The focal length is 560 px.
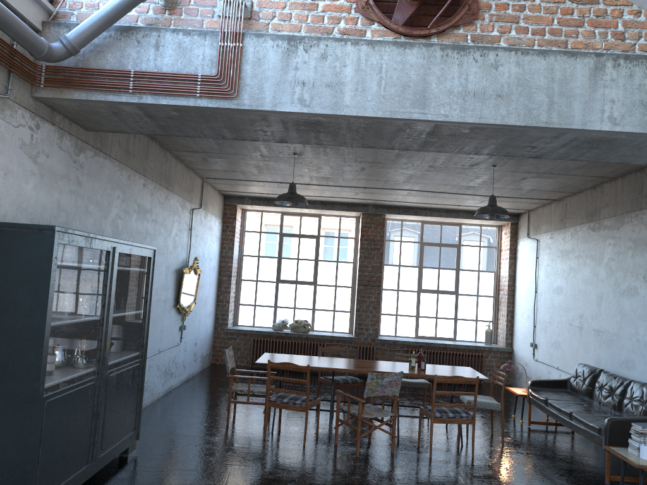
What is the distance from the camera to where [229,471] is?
5795 millimetres

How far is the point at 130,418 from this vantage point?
6.05 m

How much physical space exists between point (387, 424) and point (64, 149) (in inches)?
190

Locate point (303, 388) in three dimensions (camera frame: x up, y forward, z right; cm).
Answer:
(-277, 1064, -38)

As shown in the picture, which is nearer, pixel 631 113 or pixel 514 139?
pixel 631 113

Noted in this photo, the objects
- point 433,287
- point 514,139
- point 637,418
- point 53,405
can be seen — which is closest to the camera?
point 53,405

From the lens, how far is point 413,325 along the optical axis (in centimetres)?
1360

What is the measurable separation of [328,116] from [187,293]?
6.20m

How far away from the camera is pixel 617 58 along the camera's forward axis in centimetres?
470

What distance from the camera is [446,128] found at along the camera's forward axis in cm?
491

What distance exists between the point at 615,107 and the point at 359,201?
316 inches

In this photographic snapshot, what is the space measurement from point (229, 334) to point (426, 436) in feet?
20.8

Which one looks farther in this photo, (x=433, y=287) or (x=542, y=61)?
(x=433, y=287)

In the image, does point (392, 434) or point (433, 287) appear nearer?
point (392, 434)

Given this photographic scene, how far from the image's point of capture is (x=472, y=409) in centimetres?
971

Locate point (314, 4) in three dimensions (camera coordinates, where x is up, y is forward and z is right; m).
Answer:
(2.08, 4.90, -0.08)

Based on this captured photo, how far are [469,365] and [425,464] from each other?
6410 mm

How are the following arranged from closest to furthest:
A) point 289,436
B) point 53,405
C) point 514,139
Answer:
point 53,405 < point 514,139 < point 289,436

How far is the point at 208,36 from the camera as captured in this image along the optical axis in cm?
478

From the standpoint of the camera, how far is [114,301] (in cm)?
545

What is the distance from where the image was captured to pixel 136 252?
19.4ft

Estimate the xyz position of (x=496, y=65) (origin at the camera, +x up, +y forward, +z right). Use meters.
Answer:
(1.49, 4.72, 1.45)

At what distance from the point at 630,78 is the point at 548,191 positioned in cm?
542
